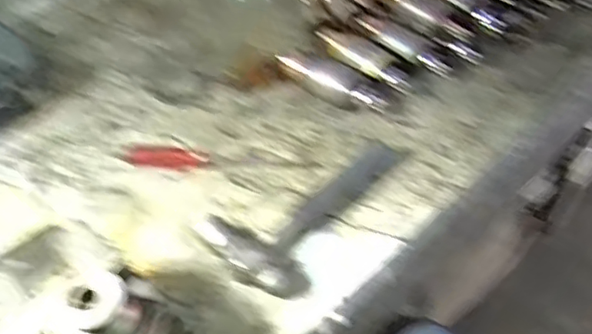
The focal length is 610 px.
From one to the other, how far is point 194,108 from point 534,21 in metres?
0.55

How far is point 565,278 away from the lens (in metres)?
1.40

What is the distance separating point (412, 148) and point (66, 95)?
0.45 meters

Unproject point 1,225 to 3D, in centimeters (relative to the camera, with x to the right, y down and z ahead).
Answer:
(-30.5, 6.1, 63.2)

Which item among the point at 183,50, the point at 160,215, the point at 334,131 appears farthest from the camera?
the point at 183,50

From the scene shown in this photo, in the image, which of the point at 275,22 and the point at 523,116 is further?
the point at 275,22

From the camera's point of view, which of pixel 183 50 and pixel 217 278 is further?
pixel 183 50

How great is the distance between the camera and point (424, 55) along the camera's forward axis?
0.84m

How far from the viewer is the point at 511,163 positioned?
2.542ft

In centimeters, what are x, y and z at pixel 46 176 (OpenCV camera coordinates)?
(-27.9, 1.1, 67.9)

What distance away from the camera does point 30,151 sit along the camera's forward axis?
0.71 meters

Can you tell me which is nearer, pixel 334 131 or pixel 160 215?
pixel 160 215

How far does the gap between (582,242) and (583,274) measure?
0.07 metres

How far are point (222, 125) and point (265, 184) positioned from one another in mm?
115

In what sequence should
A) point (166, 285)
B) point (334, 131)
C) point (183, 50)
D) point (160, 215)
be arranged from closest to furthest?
1. point (166, 285)
2. point (160, 215)
3. point (334, 131)
4. point (183, 50)

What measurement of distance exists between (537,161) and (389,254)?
1.041 feet

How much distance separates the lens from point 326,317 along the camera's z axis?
1.923 feet

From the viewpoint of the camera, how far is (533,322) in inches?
47.15

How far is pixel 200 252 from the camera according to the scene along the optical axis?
0.61 meters

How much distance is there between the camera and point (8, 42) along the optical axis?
0.70 metres

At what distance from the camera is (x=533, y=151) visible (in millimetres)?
810

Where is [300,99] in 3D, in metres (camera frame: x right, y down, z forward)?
(0.006, -0.089, 0.809)

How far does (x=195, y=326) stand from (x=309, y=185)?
0.721 ft
